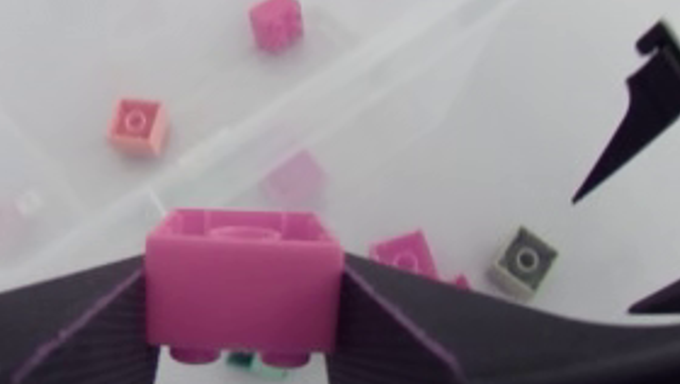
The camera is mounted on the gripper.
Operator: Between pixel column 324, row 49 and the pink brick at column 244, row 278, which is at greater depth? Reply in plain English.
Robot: Of the two, pixel column 324, row 49 and the pink brick at column 244, row 278, the farther is pixel column 324, row 49.
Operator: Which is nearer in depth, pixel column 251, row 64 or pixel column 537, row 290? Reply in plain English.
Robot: Checking pixel column 251, row 64 against pixel column 537, row 290, the one with less depth is pixel column 537, row 290.
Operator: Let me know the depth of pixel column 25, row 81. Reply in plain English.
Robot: Judging by eye, pixel column 25, row 81 is 10.7 in from the camera.
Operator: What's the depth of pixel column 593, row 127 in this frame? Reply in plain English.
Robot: Pixel column 593, row 127 is at a depth of 14.4 in.
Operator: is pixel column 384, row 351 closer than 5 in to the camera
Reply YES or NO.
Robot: YES
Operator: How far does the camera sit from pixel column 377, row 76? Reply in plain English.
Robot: Pixel column 377, row 76 is at a depth of 6.8 in.
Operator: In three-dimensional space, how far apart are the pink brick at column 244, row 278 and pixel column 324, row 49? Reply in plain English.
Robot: The vector from the pink brick at column 244, row 278 to pixel column 324, row 49 has a length of 12.4 in.
